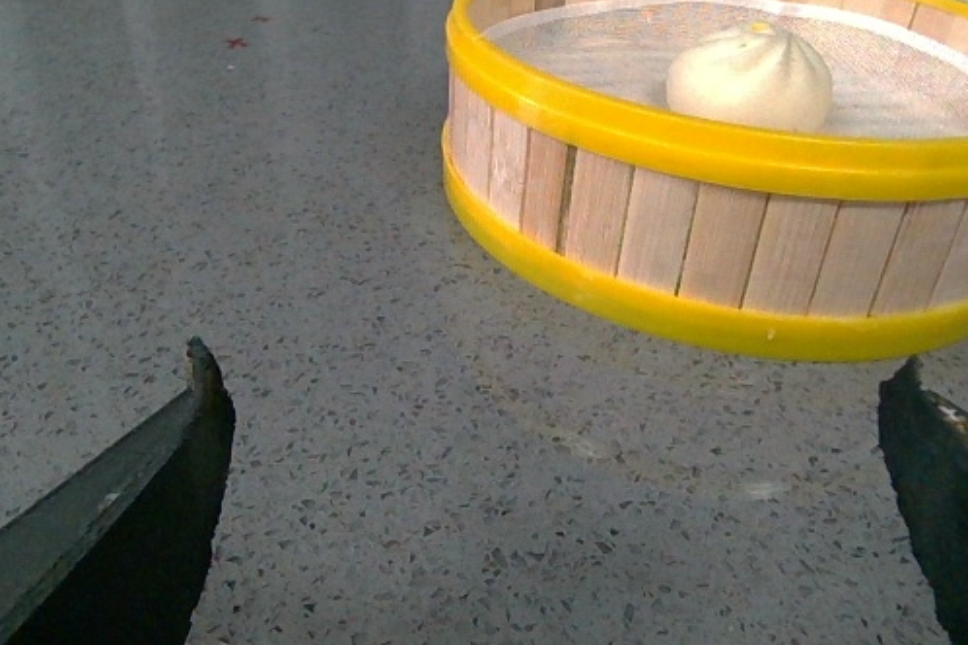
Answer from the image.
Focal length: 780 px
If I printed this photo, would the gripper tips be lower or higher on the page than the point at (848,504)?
higher
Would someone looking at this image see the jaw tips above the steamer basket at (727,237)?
no
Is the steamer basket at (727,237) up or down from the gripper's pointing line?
down
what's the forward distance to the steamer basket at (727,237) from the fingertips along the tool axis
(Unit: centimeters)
10.1
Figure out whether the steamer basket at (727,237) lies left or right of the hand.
right
